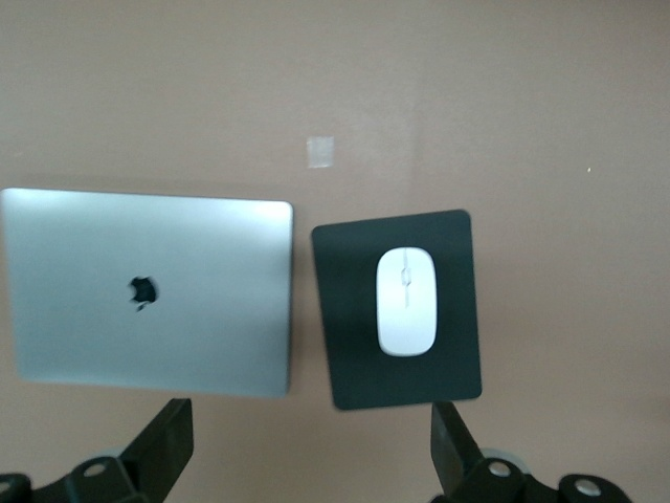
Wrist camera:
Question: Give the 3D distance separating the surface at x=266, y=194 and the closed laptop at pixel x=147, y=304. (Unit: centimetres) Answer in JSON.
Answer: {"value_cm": 17.2}

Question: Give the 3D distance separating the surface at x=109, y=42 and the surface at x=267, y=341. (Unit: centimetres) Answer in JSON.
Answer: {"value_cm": 33.7}

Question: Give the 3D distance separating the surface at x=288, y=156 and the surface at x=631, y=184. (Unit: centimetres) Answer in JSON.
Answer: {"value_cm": 34.1}

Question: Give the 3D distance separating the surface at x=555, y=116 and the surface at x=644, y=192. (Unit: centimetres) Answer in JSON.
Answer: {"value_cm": 11.7}

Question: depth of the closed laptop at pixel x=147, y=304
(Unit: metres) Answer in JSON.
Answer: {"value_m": 0.427}

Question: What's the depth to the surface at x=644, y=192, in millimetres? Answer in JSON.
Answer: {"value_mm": 398}

